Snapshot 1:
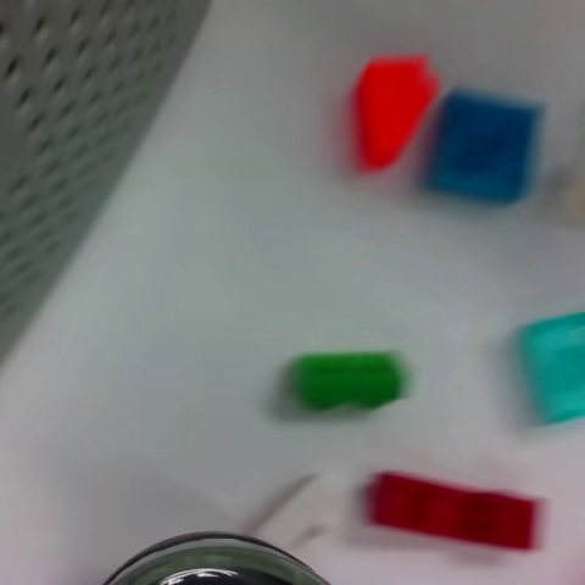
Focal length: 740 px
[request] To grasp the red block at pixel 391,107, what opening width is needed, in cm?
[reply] Around 2.7 cm.
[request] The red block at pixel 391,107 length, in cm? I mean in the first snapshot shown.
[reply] Around 3.8 cm.
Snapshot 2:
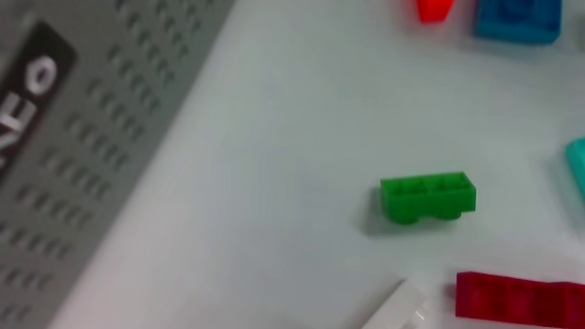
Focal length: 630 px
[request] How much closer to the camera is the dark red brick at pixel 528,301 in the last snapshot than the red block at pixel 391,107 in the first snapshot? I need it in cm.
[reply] 3.7 cm.
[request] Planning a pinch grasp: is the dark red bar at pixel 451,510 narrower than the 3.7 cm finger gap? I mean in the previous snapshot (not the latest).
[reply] Yes.
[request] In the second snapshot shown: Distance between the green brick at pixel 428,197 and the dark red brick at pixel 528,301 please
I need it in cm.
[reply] Around 4.9 cm.
